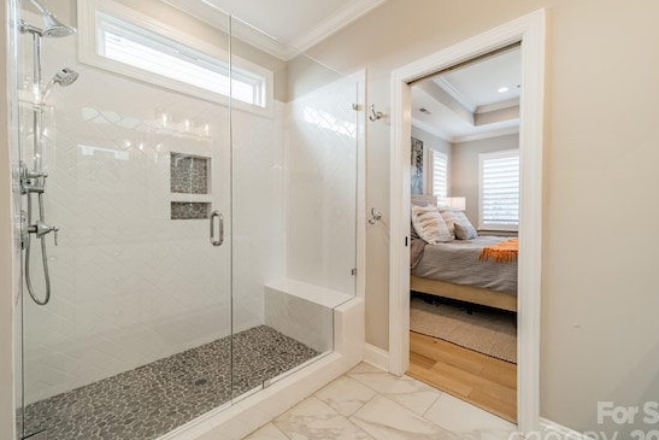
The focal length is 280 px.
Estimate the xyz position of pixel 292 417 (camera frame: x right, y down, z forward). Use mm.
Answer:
(-203, 1082, 1536)

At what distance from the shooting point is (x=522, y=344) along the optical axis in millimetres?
1348

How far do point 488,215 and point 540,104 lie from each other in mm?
4179

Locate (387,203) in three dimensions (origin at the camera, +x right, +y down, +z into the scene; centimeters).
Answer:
(41, -12, 192)

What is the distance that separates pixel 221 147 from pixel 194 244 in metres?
0.81

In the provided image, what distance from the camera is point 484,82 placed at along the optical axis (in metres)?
3.43

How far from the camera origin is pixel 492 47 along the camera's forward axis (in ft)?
4.69

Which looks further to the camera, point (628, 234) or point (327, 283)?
point (327, 283)

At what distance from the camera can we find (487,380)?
1.83 metres

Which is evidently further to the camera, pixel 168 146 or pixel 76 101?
pixel 168 146

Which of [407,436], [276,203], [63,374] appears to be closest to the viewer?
[407,436]

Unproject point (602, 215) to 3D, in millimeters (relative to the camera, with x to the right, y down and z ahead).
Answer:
(1180, -22, 1156)

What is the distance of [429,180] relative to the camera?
15.6ft

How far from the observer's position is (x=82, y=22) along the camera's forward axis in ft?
5.46

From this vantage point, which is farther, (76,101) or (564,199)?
(76,101)

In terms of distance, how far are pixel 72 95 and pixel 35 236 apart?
841mm

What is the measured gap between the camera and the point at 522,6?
132 cm

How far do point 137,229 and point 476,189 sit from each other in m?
5.20

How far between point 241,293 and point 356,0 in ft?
8.16

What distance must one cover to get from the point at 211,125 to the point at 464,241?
10.3ft

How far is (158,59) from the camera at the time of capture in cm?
202

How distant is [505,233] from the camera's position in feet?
15.6

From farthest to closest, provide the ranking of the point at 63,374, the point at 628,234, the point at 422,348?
the point at 422,348 > the point at 63,374 > the point at 628,234
